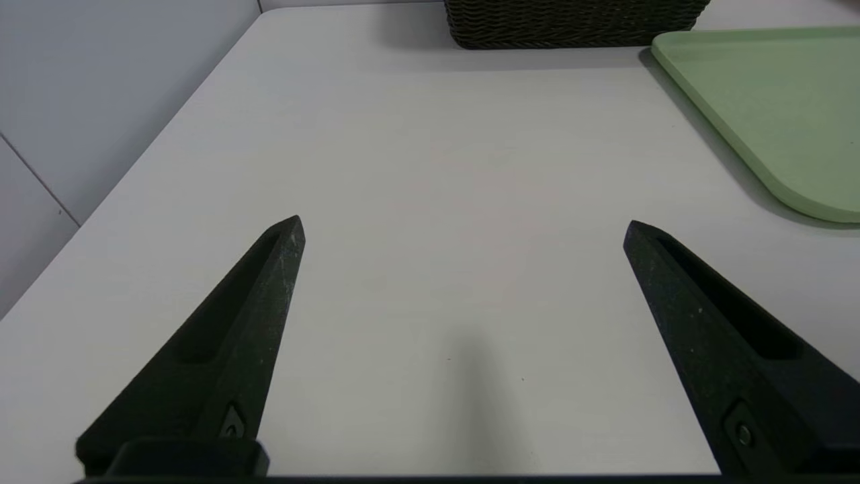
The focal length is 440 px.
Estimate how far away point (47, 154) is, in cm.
26.3
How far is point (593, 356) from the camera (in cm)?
19.1
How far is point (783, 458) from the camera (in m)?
0.07
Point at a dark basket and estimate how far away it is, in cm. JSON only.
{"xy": [494, 24], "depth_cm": 41.3}
